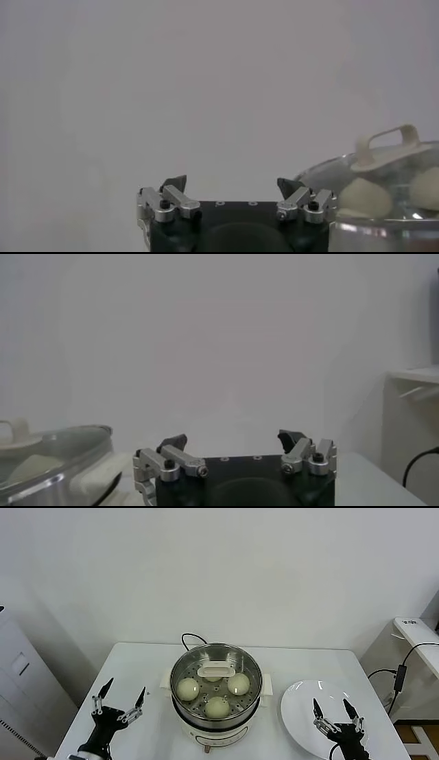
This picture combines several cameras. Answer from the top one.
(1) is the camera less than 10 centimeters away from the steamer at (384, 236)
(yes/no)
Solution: No.
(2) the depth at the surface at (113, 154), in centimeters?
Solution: 62.4 centimeters.
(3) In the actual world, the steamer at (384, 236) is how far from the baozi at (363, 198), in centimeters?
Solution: 13.5 centimeters.
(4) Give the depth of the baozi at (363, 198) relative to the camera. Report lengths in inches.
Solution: 13.5 inches.
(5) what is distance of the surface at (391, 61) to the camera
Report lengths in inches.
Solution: 27.5 inches.
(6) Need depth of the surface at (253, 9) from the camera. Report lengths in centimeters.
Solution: 66.6 centimeters.
